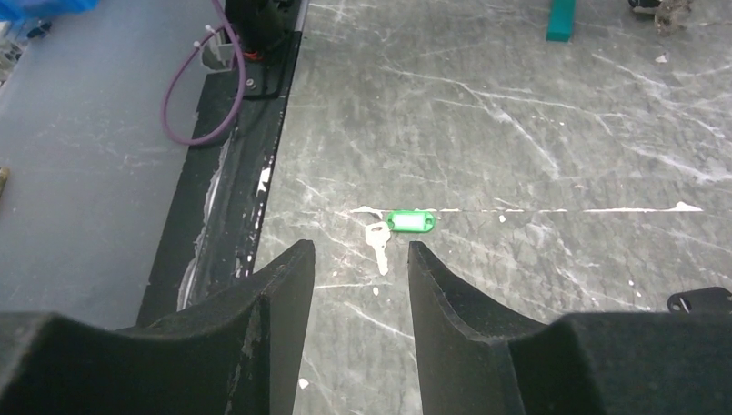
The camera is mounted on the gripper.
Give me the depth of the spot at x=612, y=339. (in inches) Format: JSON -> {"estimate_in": 1.3}
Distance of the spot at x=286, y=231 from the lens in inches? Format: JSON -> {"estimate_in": 16.9}
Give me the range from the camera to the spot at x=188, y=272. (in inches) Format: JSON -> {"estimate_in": 16.9}
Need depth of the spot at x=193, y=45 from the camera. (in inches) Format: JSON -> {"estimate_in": 22.9}
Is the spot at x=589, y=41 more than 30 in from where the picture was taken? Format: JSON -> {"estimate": false}
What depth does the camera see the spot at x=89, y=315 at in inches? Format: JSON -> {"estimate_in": 17.1}
